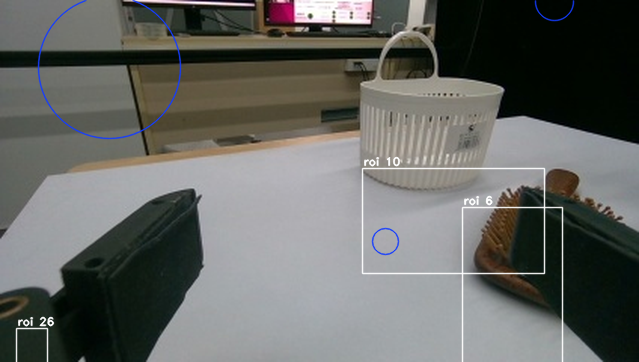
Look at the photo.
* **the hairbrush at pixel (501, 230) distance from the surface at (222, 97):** 1347 millimetres
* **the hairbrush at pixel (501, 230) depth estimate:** 236 millimetres
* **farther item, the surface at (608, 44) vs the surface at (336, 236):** The surface at (608, 44)
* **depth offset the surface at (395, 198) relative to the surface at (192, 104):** -1031 millimetres
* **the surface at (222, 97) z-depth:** 1401 millimetres
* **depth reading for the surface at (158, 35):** 1222 millimetres
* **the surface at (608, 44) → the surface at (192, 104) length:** 1589 millimetres
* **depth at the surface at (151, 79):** 1261 millimetres
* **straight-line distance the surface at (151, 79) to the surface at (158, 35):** 165 millimetres
